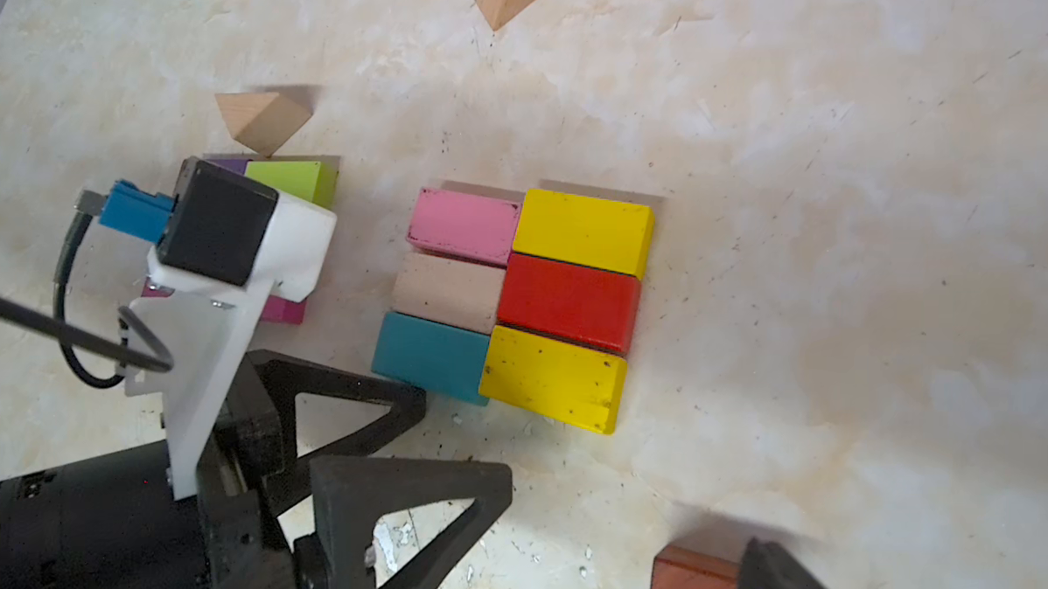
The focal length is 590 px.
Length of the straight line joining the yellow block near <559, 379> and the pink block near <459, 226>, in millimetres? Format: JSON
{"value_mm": 89}
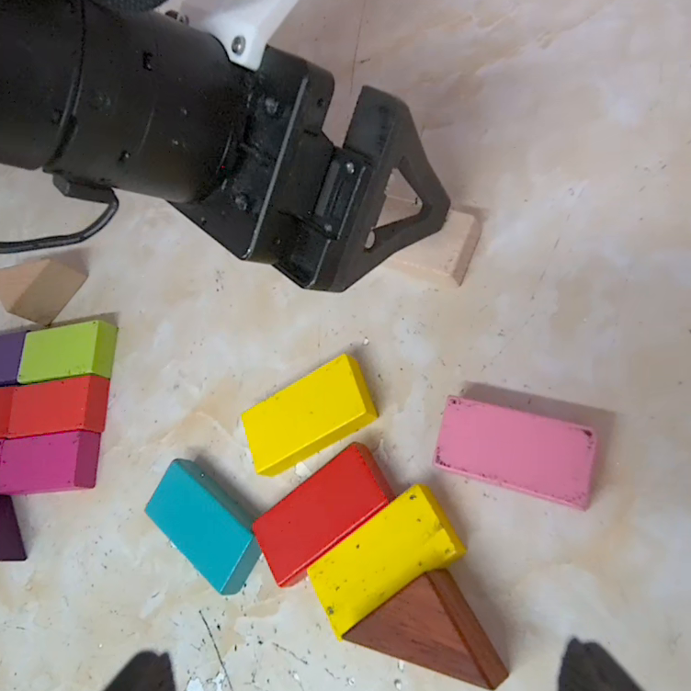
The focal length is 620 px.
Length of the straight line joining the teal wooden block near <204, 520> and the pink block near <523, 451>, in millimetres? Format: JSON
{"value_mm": 152}
